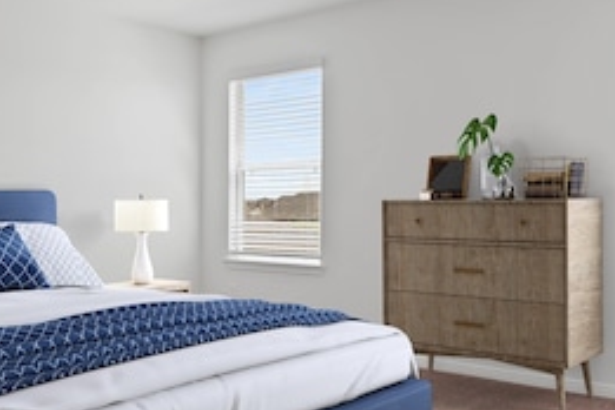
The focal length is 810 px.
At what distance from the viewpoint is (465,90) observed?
498cm

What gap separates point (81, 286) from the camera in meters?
4.09

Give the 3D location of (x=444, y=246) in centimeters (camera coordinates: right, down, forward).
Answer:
(74, 22, 446)

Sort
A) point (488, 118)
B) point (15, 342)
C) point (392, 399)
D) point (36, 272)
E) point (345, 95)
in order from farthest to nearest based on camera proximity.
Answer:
point (345, 95) → point (488, 118) → point (36, 272) → point (392, 399) → point (15, 342)

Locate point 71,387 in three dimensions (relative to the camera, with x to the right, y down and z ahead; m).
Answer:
(-0.63, 0.49, 2.12)

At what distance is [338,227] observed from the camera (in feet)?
18.3

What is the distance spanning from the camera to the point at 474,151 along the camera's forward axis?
4.89 meters

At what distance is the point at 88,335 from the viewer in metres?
2.56

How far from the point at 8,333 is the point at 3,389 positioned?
1.71ft

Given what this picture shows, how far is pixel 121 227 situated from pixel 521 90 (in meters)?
2.62

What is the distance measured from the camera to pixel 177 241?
611cm

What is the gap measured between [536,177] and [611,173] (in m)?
0.41

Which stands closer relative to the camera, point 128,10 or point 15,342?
point 15,342

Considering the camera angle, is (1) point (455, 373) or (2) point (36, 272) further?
(1) point (455, 373)

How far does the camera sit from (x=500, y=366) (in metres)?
4.86

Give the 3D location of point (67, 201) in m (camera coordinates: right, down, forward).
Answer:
(-1.60, -0.02, 5.24)

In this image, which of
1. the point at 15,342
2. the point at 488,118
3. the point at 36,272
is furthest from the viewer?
the point at 488,118

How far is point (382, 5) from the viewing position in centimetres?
532

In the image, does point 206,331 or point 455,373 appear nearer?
point 206,331

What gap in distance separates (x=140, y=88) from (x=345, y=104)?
4.93 feet

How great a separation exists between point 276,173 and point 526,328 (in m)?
2.37

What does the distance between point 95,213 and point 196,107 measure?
1307 mm

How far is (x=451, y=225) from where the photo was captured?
4428 mm
